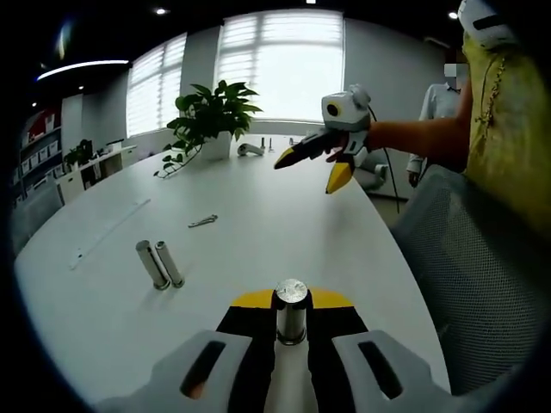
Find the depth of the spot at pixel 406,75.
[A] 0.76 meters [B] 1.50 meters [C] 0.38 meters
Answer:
[B] 1.50 meters
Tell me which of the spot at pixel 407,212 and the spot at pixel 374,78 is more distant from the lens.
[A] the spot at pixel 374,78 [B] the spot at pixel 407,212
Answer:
[A] the spot at pixel 374,78
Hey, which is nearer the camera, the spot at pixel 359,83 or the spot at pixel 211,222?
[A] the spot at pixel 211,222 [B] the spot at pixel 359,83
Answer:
[A] the spot at pixel 211,222
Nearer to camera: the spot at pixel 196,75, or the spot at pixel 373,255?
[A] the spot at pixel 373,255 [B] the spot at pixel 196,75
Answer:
[A] the spot at pixel 373,255
